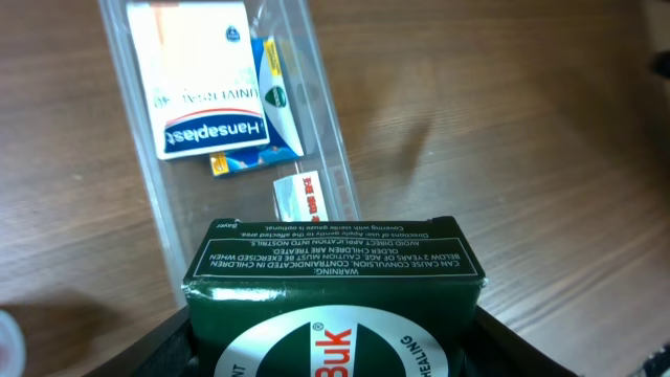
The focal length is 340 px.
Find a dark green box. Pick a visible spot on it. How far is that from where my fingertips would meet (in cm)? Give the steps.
Where the fingertips would meet: pixel (332, 309), depth ≈ 9.5 cm
Dark green box: pixel (325, 298), depth ≈ 6.9 cm
Forward = object depth - fingertip depth = 6.9 - 9.5 = -2.6 cm
Right of the fingertips ≈ -0.1 cm
Down from the fingertips ≈ -1.2 cm
Distance = sqrt(forward^2 + right^2 + down^2) = sqrt((-2.6)^2 + (-0.1)^2 + (-1.2)^2) = 2.9 cm
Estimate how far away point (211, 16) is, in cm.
24.6
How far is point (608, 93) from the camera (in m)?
0.51
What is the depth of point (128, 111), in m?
0.29
